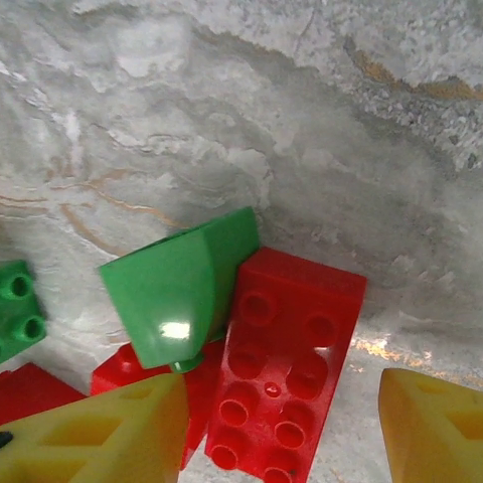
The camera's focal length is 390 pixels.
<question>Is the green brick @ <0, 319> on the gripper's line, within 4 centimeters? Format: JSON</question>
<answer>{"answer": false}</answer>
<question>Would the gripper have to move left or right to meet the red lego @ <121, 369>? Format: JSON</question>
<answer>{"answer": "left"}</answer>
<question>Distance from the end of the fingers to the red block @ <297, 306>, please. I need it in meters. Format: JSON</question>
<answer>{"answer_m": 0.020}</answer>
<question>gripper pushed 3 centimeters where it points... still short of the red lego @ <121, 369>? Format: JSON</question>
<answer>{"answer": false}</answer>
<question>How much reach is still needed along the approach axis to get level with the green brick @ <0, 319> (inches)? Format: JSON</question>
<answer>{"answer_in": 1.6}</answer>
